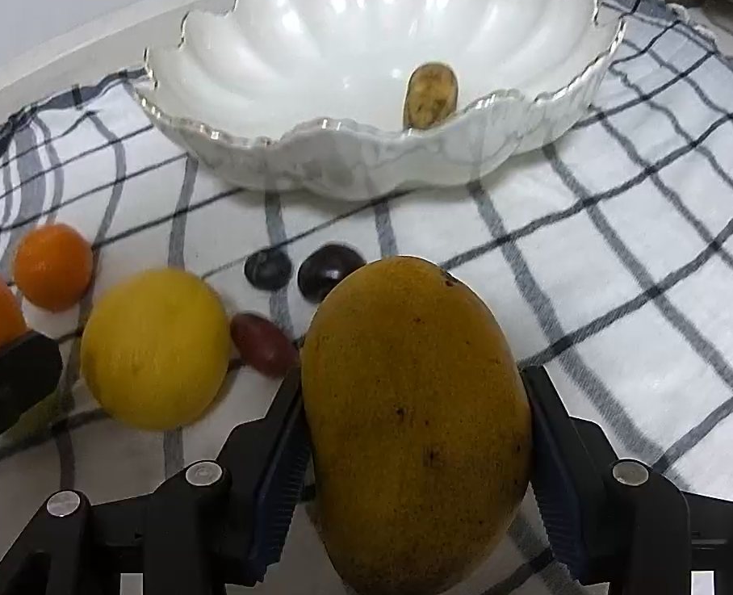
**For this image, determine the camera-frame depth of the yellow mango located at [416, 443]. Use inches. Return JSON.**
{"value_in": 3.5}

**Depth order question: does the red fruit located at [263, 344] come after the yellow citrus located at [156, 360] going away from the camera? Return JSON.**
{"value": true}

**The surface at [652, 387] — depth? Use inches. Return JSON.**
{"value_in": 6.5}

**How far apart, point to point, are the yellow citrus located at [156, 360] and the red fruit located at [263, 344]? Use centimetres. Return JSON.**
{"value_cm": 4.6}

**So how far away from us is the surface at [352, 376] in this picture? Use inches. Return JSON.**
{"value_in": 3.9}

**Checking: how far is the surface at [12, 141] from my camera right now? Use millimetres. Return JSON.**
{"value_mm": 378}

